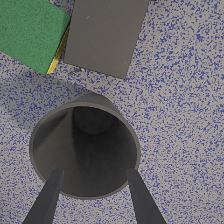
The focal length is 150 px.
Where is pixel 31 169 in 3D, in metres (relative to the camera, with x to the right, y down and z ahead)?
(-0.134, 0.096, 0.245)

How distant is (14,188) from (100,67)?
0.853ft

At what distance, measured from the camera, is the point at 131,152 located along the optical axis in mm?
138

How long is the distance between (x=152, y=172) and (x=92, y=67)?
0.629ft

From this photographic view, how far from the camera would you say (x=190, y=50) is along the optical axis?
20.0 cm

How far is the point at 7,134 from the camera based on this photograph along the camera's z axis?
0.23 meters

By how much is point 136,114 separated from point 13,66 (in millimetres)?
180

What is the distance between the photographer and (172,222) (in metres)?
0.29

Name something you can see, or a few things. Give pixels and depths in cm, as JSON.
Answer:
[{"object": "bolt", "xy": [76, 72], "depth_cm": 19.7}, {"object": "sponge", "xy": [18, 29], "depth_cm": 15.8}, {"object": "cup", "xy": [85, 147], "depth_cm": 19.4}, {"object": "box", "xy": [104, 35], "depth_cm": 15.0}]

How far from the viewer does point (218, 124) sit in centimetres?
23.2

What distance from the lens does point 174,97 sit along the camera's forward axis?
0.22m

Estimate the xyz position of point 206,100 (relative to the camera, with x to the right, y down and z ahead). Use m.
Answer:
(0.128, -0.016, 0.220)

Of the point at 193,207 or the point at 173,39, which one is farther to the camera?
the point at 193,207

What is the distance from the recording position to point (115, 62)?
0.16m

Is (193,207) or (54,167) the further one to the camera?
(193,207)

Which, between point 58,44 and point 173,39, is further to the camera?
point 173,39

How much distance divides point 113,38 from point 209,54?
13.0 cm

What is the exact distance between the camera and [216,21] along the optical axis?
0.19 m
